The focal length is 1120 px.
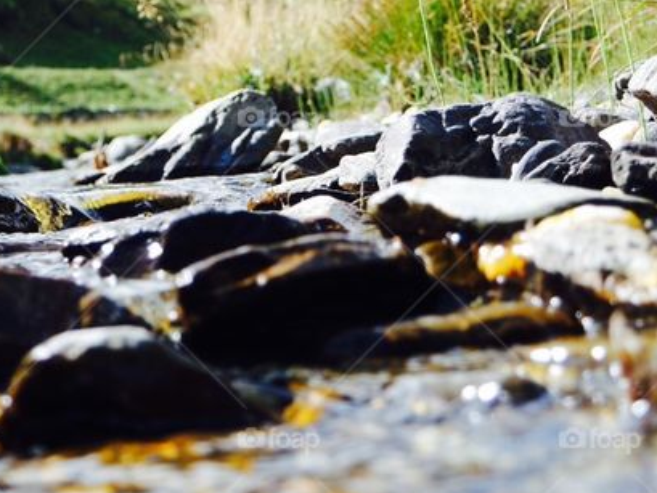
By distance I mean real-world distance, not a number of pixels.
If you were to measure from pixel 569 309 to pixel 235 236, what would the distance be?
1.03m

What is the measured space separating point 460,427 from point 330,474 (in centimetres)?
33

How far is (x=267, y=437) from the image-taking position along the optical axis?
231cm

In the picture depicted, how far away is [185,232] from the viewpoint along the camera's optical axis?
11.2ft

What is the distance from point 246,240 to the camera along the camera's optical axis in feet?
11.2

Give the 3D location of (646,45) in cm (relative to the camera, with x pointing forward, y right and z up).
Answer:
(636, 178, 113)

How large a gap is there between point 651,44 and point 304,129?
295cm

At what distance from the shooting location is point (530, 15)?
308 inches

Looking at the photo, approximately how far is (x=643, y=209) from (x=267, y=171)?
404cm

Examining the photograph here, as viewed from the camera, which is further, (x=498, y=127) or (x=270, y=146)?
(x=270, y=146)

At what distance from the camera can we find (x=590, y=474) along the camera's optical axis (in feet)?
6.48

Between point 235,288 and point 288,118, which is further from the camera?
point 288,118

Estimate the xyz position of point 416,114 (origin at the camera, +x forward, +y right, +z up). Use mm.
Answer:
(4775, 374, 563)

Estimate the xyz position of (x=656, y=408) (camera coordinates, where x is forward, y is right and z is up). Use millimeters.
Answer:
(2270, 636, -312)

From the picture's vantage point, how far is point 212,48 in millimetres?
10614

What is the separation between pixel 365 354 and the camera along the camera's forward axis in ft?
9.04

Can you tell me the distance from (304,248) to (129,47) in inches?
1802

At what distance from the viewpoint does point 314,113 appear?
945 cm

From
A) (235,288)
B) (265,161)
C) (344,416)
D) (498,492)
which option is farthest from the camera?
(265,161)

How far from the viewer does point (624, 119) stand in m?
5.41

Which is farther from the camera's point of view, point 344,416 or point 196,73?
point 196,73

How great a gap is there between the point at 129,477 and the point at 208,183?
4.46 metres

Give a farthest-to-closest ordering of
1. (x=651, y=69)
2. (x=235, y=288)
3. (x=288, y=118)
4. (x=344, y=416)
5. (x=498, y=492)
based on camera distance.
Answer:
(x=288, y=118)
(x=651, y=69)
(x=235, y=288)
(x=344, y=416)
(x=498, y=492)
